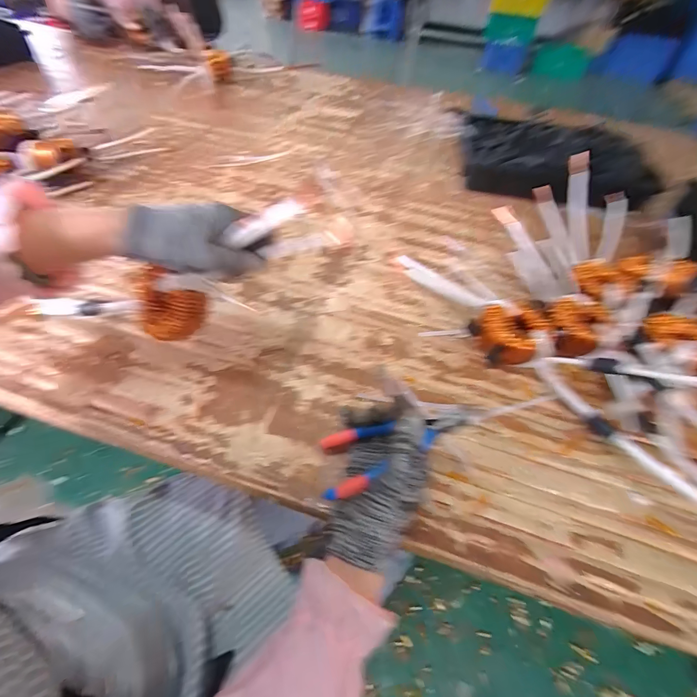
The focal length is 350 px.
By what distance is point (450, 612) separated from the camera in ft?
2.725

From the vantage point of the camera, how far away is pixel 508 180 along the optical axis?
25.24 inches

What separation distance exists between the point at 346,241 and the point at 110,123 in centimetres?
62.0

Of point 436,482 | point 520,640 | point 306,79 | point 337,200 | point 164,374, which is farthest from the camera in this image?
point 306,79

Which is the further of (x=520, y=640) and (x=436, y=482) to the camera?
(x=520, y=640)

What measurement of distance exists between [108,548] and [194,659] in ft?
0.474

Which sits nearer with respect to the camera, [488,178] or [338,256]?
[338,256]

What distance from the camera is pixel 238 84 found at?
952 millimetres

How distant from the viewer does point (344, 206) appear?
62.0 centimetres

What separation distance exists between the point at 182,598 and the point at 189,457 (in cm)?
17.0

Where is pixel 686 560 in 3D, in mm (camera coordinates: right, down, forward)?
(303, 190, 312)

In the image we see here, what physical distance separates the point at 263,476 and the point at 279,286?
0.869ft

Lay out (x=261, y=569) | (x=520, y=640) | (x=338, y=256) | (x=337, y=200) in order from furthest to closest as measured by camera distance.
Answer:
(x=520, y=640) > (x=337, y=200) > (x=338, y=256) > (x=261, y=569)

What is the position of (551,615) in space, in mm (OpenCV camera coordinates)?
(483, 636, 828)

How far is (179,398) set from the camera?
373mm

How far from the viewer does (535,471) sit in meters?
0.354

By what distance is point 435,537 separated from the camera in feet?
1.012

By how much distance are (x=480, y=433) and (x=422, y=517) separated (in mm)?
113

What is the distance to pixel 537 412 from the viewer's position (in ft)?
1.291

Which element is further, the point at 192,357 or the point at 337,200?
the point at 337,200

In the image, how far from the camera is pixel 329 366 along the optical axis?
414 mm

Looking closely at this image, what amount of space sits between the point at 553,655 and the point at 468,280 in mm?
880

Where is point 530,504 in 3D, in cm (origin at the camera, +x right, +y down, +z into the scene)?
(17.5, 14.9, 33.4)
